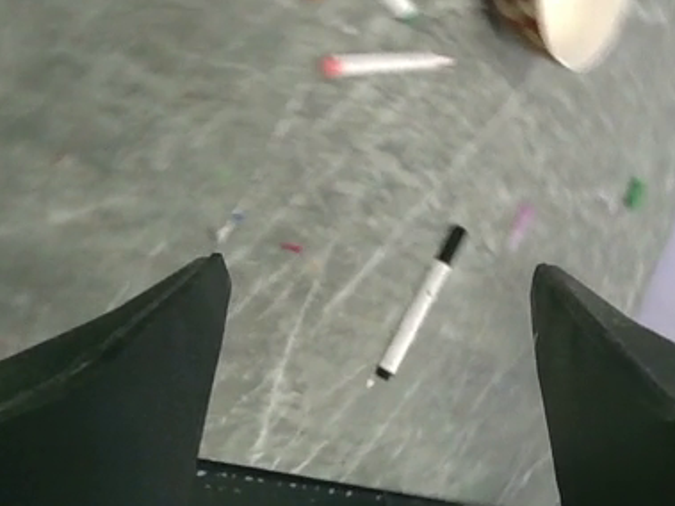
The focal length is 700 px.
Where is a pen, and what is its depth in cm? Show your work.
Position in the image: (442, 264)
Endpoints: (381, 379), (462, 228)
Span in the image = sqrt((462 - 381)^2 + (379 - 228)^2) = 171 px
Real span: about 12.4 cm
Depth = focal length * real span / span in the image = 700 * 12.4 / 171 = 50.8 cm
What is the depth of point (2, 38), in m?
0.273
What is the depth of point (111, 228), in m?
0.325
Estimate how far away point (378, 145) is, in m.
0.443
